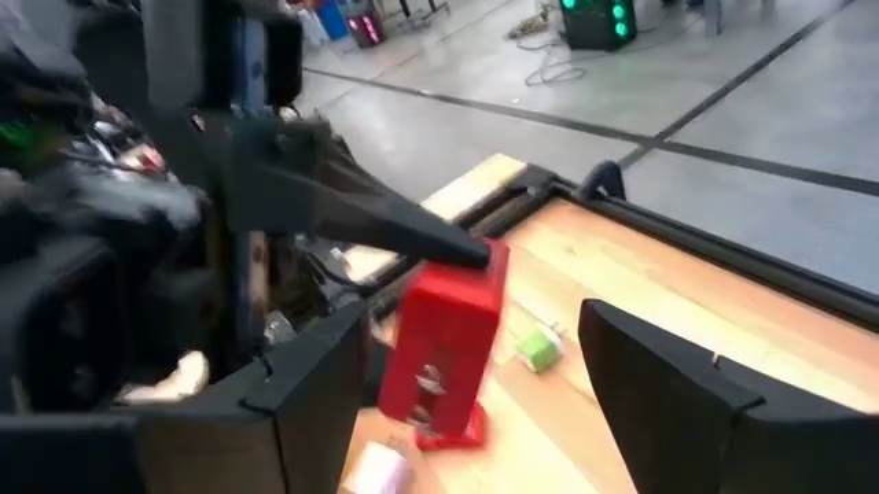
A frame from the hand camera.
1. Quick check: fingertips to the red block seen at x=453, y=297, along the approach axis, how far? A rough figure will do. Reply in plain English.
In the pointing direction, the distance still to close between the jaws and the red block seen at x=453, y=297 is 1 cm.
